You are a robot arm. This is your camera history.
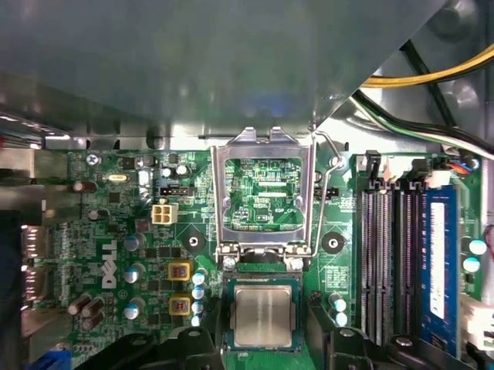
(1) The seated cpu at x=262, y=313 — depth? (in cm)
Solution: 15.7 cm
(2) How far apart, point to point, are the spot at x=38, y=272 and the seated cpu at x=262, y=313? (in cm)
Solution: 12.2 cm
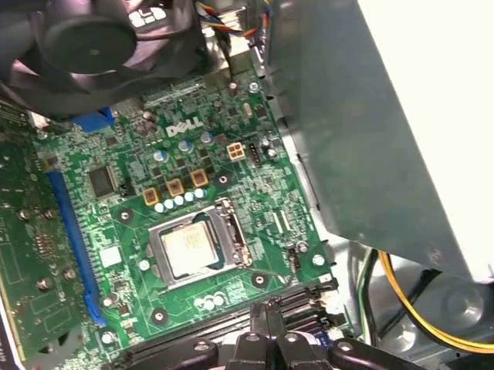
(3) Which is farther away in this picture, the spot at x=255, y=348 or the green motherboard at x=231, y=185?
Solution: the green motherboard at x=231, y=185
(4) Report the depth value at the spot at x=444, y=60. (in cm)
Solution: 7.8 cm
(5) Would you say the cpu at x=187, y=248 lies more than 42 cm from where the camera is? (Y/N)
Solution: N
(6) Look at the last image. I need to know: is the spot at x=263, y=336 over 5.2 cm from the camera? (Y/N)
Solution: Y
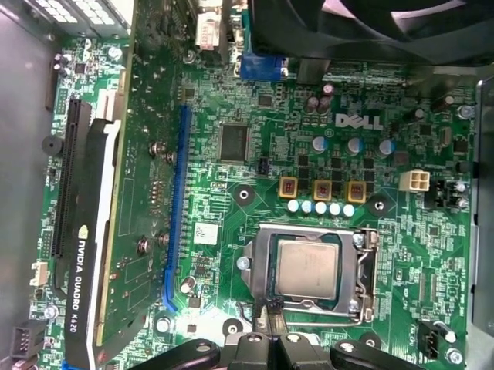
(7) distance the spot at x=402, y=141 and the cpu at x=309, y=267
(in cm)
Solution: 8.7 cm
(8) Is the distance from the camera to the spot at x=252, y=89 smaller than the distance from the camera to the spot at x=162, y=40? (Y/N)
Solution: N
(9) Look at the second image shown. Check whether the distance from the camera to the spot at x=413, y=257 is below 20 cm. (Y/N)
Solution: Y
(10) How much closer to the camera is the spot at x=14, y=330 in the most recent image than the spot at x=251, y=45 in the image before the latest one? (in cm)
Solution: 6.7 cm
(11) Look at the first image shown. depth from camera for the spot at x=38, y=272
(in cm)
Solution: 16.2 cm
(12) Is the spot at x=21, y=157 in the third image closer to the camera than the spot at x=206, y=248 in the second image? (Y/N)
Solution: Y
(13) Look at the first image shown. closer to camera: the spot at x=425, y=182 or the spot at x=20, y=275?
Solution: the spot at x=20, y=275
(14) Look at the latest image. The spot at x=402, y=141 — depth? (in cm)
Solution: 17.0 cm
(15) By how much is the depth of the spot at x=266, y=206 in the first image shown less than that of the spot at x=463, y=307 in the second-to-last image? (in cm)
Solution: 5.6 cm
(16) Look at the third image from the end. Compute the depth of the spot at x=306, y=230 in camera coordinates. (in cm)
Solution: 15.9 cm
